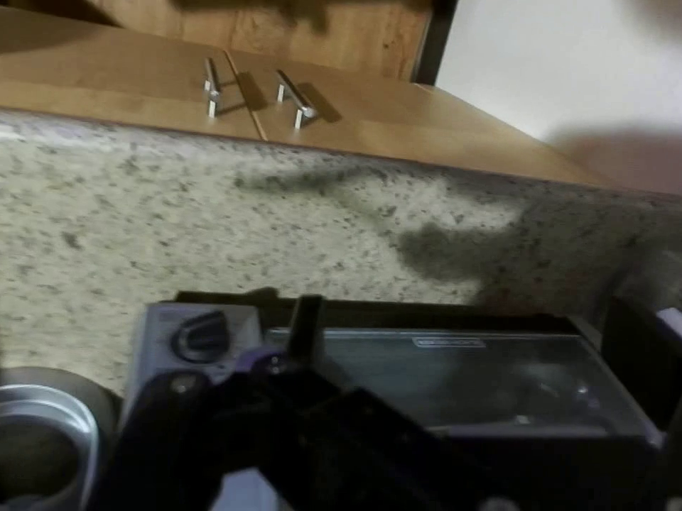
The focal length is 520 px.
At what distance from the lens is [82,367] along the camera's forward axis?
413 mm

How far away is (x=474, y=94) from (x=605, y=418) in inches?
31.03

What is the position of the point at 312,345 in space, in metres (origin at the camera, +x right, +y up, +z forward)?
(-0.007, -0.022, 0.127)

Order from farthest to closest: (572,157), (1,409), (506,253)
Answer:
(572,157), (506,253), (1,409)

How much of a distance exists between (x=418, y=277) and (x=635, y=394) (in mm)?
320

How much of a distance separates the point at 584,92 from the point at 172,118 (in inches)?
22.75

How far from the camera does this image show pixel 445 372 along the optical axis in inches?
15.04

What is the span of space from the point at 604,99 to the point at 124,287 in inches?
25.81

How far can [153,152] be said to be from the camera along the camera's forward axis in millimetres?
352

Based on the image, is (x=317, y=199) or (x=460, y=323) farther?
(x=460, y=323)

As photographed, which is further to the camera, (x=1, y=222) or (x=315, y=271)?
(x=315, y=271)

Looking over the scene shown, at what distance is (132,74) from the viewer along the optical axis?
63.7cm

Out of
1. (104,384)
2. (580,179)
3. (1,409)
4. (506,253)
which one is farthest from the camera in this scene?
(580,179)

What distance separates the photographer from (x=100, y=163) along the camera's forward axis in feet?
1.134

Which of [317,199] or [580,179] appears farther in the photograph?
[580,179]

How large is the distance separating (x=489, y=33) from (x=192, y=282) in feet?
2.762

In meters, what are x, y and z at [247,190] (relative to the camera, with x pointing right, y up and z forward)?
(-0.067, 0.047, 0.379)

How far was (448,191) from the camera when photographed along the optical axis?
42.2 centimetres

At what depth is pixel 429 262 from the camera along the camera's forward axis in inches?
17.77

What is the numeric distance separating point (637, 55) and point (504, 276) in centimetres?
39.8

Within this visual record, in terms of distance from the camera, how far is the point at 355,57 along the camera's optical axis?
4.015 ft

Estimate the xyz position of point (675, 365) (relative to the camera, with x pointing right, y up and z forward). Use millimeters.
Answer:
(80, -26, 121)

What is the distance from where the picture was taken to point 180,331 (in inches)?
12.93
